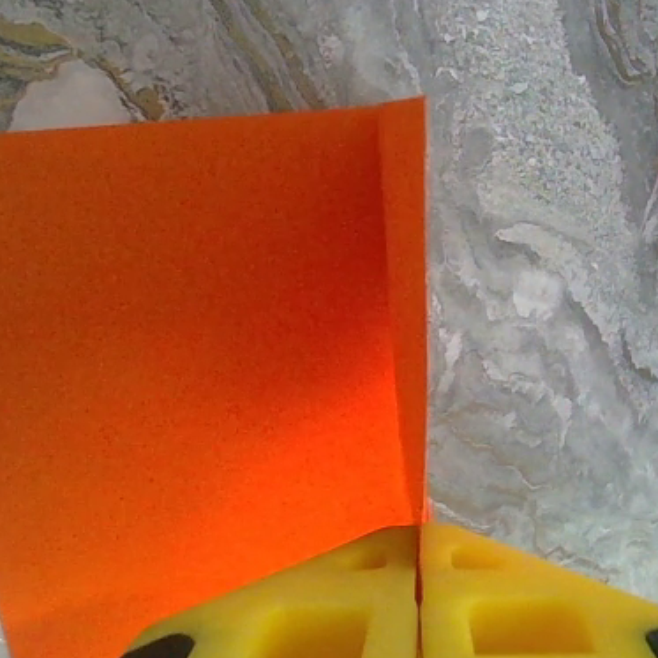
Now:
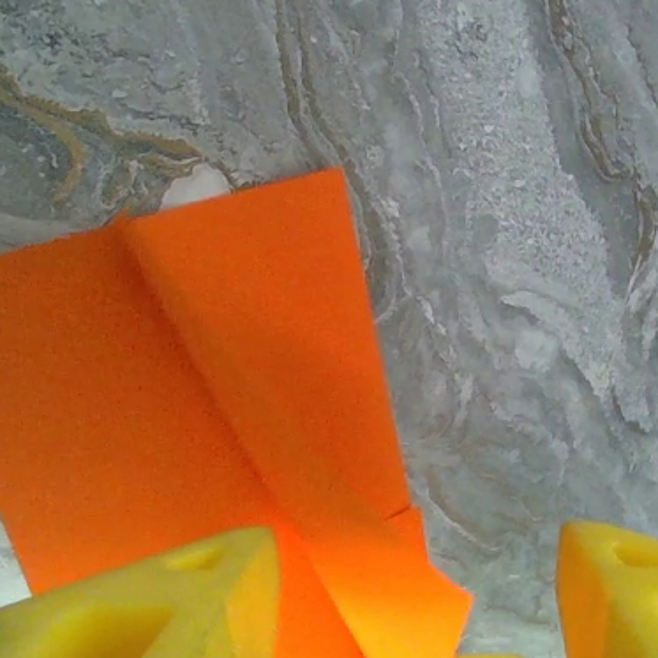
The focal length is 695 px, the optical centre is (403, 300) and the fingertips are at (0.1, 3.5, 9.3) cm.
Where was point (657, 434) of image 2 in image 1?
out of view
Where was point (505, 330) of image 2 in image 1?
[501, 273]
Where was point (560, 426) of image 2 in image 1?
[563, 380]
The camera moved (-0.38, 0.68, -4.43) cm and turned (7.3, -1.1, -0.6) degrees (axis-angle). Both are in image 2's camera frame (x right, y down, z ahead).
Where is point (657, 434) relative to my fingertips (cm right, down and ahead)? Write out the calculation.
Match in image 1: out of view, so can't triangulate
Depth by eye ≈ 31.0 cm
Right of the camera = (x − centre x) × depth / focal length = (657 − 403) × 31.0 / 695 = 11.3 cm
Down from the camera = (y − centre y) × depth / focal length = (434 − 300) × 31.0 / 695 = 6.0 cm
Offset = (right, down, depth) − fingertips = (11.3, 6.0, 31.0) − (0.1, 3.5, 9.3) = (11.2, 2.5, 21.7) cm
Would the fingertips close on that exact spot? no
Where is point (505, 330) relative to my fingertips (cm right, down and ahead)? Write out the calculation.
Match in image 1: (501, 273)
Lens distortion: small
Corrected for the turn = (501, 273) rotated by (-7.3, 1.1, 0.6) degrees = (515, 363)
Disparity in y = 363 − 330 = 33 px
Pixels from centre = 363 − 300 = 63 px
Depth = (focal length × move down − pixels from centre × move ahead) / disparity = (695 × 0.68 − 63 × (-4.43)) / 33 = (472.6 − (-279.09)) / 33 = 751.69 / 33 = 22.8 cm
Right of the camera = (x − centre x) × depth / focal length = (505 − 403) × 22.8 / 695 = 3.3 cm
Down from the camera = (y − centre y) × depth / focal length = (330 − 300) × 22.8 / 695 = 1.0 cm
Offset = (right, down, depth) − fingertips = (3.3, 1.0, 22.8) − (0.1, 3.5, 9.3) = (3.2, -2.5, 13.5) cm
Would the fingertips close on that exact spot? no
